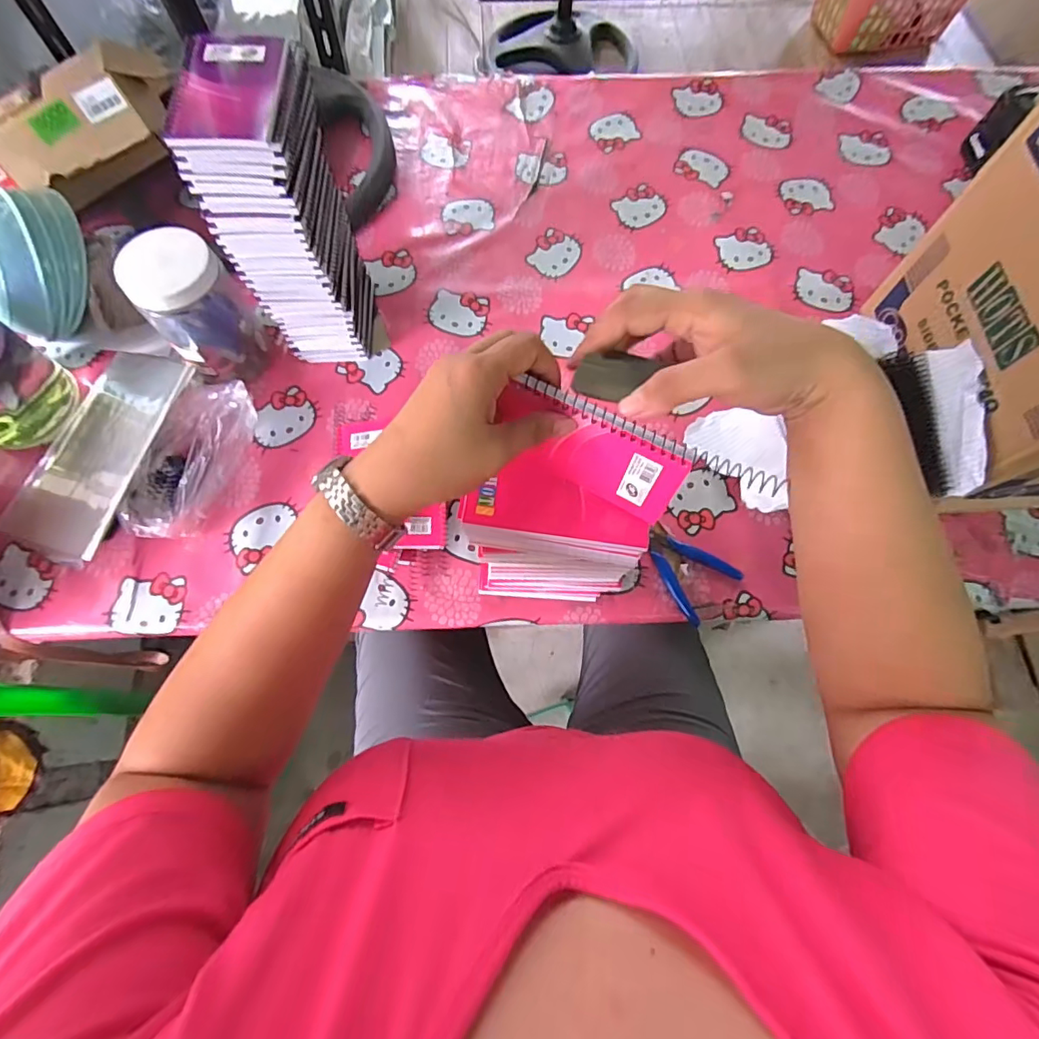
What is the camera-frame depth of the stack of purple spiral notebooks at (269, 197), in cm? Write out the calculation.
Edge pixels: (220, 36), (310, 362)
Actual size across the view ≈ 37.4 cm
Size in pixels = sqrt((310 - 220)^2 + (362 - 36)^2) = 338 px
Focal length ≈ 510 px
Distance = focal length * actual size / size in pixels = 510 * 37.4 / 338 = 56.4 cm
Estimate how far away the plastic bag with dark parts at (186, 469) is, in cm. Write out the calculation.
Edge pixels: (238, 381), (151, 538)
Actual size across the view ≈ 20.9 cm
Size in pixels = sqrt((238 - 151)^2 + (538 - 381)^2) = 179 px
Distance = focal length * actual size / size in pixels = 510 * 20.9 / 179 = 59.5 cm
